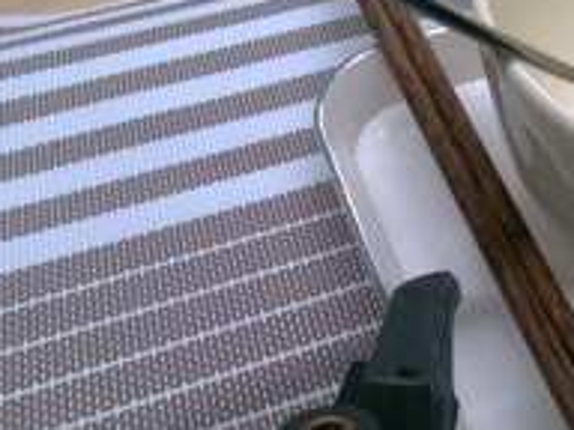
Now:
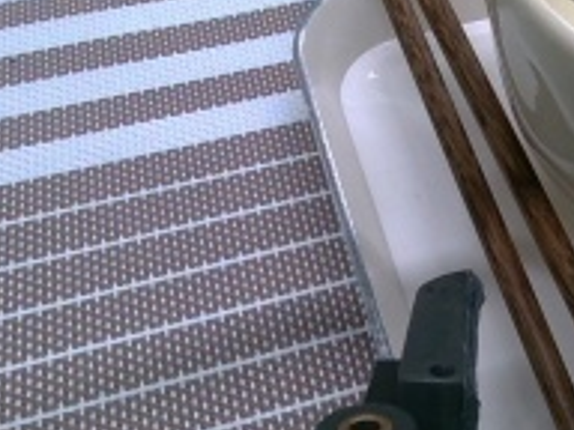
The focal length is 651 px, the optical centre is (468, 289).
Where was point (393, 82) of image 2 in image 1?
[404, 142]
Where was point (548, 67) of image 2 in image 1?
[541, 132]
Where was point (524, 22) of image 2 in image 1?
[520, 99]
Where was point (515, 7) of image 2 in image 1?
[513, 88]
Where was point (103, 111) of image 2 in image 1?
[143, 185]
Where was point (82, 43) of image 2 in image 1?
[118, 123]
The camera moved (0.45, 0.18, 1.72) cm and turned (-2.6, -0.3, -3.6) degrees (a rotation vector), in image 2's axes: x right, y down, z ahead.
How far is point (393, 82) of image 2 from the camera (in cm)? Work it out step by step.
Match in image 1: (404, 142)
Lens distortion: small
With the camera's turn undone = (404, 142) rotated by (2.6, 0.3, 3.6) degrees = (417, 107)
Shift in y = 107 − 82 = 25 px
Pixels from centre = 107 − 289 = -182 px
Depth = (focal length × move down − pixels from centre × move ahead) / shift = (651 × 0.18 − (-182) × 1.72) / 25 = (117.18 − (-313.04)) / 25 = 430.22 / 25 = 17.2 cm
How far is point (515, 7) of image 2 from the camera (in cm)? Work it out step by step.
Match in image 1: (513, 88)
Lens distortion: small
With the camera's turn undone = (513, 88) rotated by (2.6, 0.3, 3.6) degrees = (531, 58)
Shift in y = 58 − 7 = 51 px
Pixels from centre = 58 − 289 = -231 px
Depth = (focal length × move down − pixels from centre × move ahead) / shift = (651 × 0.18 − (-231) × 1.72) / 51 = (117.18 − (-397.32)) / 51 = 514.5 / 51 = 10.1 cm
